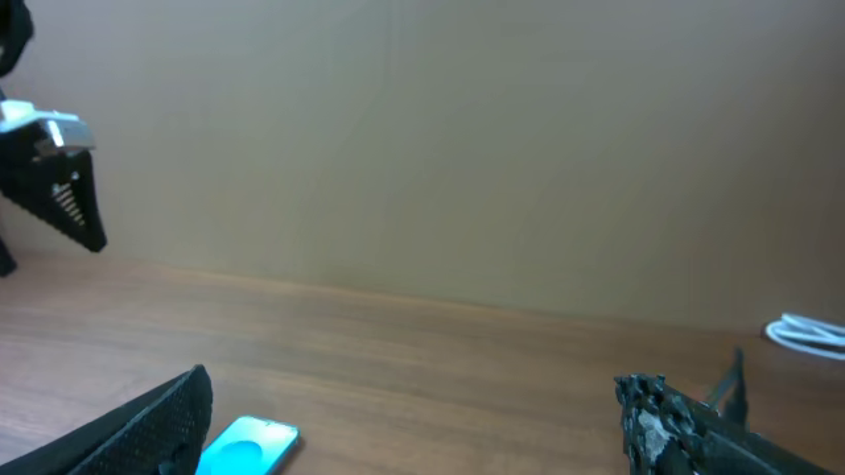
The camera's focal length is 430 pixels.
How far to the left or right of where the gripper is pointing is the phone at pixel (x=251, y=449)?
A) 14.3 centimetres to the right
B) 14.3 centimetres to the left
B
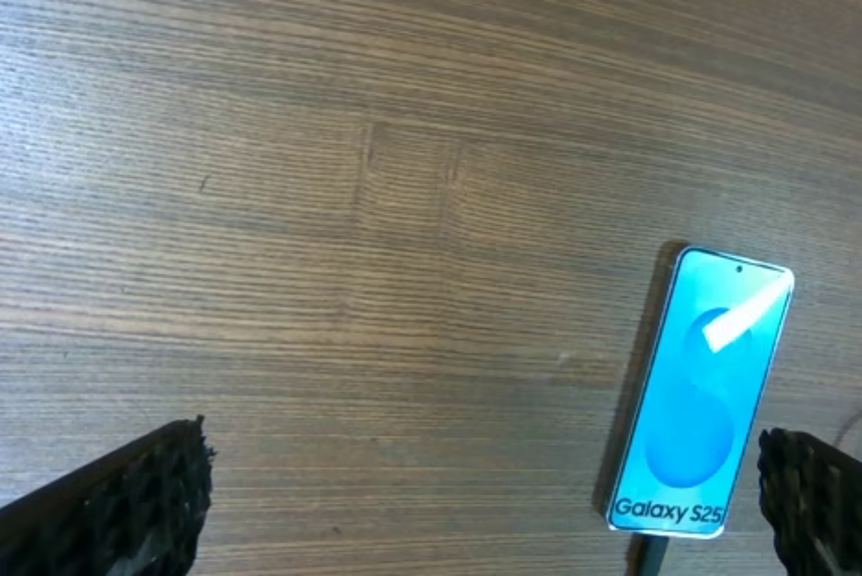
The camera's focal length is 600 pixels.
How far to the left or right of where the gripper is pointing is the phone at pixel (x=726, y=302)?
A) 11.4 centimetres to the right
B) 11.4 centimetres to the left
A
